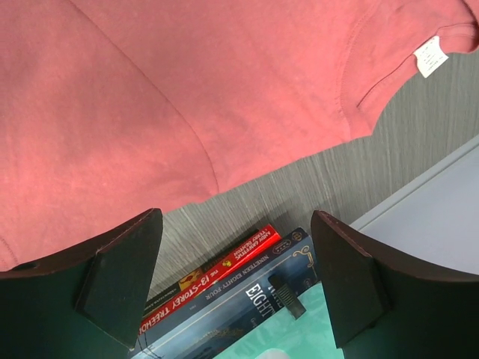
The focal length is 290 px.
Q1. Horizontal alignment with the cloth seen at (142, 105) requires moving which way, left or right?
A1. Left.

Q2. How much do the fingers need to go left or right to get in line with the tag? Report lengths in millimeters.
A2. It comes to 179mm to the right.

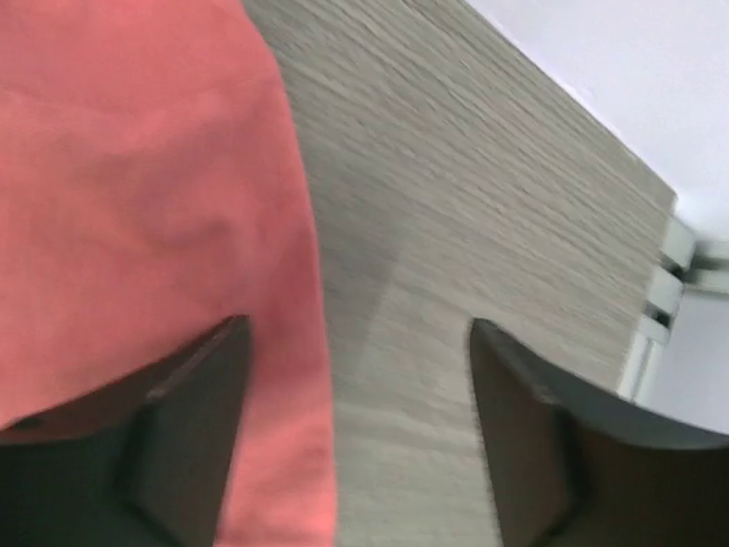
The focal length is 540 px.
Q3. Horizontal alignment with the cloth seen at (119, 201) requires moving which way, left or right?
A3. Left.

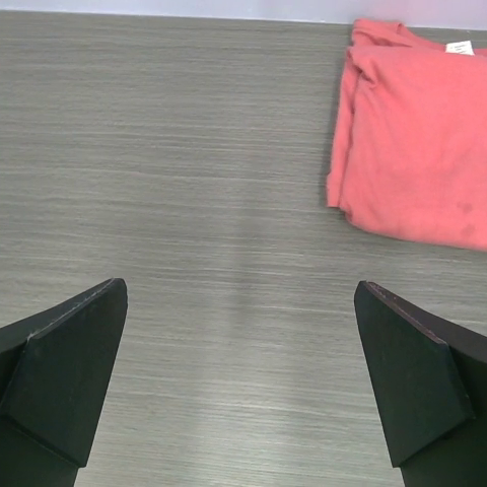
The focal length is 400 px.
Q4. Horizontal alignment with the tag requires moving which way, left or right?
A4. Right.

